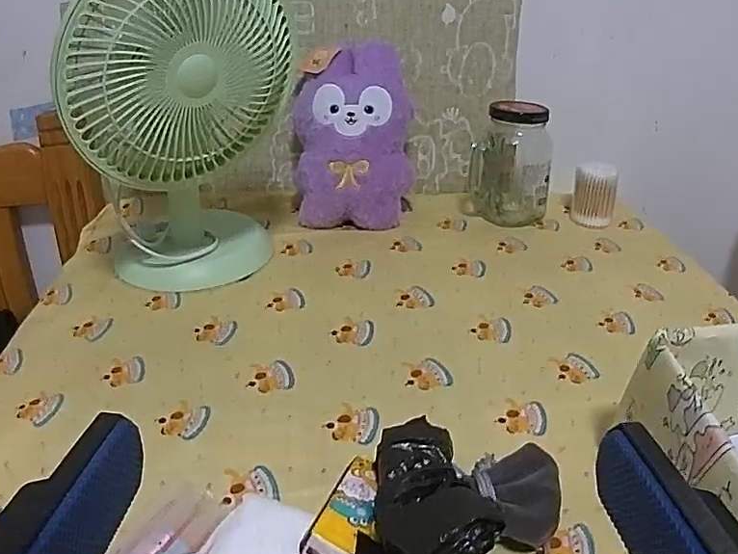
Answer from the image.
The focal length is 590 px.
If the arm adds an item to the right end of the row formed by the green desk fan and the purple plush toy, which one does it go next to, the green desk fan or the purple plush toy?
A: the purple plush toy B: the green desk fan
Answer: A
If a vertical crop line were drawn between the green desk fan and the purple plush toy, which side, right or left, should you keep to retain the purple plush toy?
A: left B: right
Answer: B
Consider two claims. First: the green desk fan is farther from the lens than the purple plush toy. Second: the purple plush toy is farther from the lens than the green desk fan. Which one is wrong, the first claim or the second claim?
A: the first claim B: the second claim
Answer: A
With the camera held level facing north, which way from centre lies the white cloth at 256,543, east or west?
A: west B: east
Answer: A
